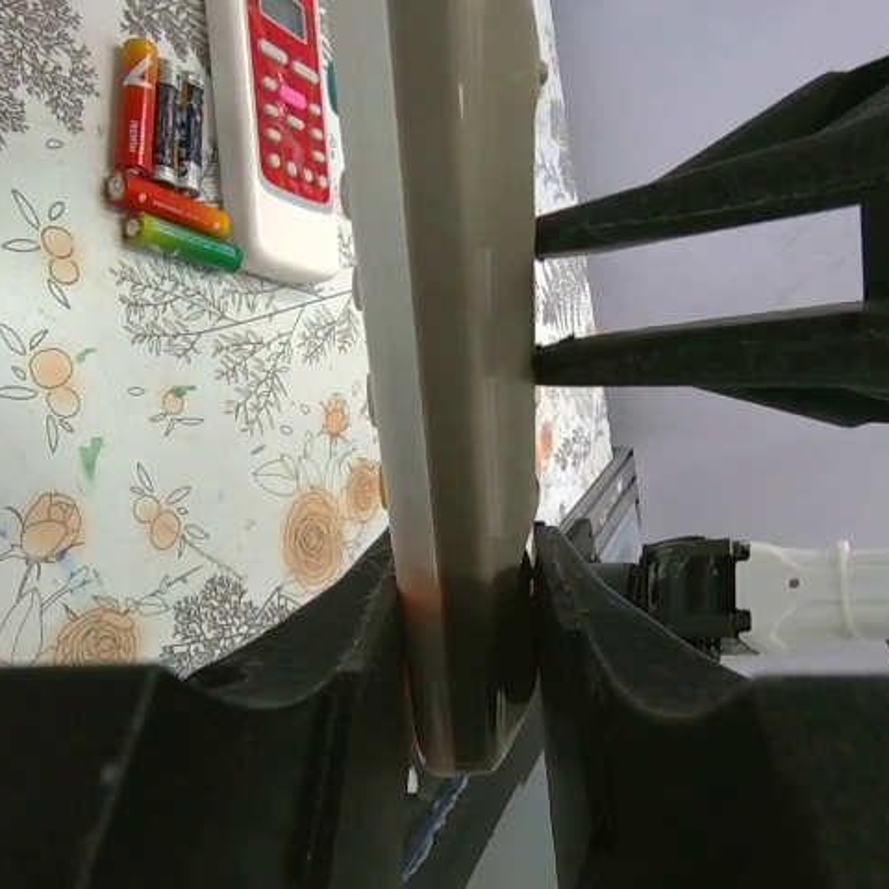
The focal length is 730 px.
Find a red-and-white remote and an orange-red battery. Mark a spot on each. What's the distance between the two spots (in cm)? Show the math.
Red-and-white remote: pixel (267, 56), depth: about 26.7 cm
Orange-red battery: pixel (139, 195), depth: about 22.1 cm
Gap in the image plane: about 7.3 cm
Depth gap = 26.7 - 22.1 = 4.6 cm
Straight-line distance = sqrt(gap in the image plane^2 + depth gap^2) = sqrt(7.3^2 + 4.6^2) = 8.6 cm
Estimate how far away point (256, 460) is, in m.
0.27
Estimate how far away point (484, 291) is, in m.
0.08
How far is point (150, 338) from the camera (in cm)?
23.3
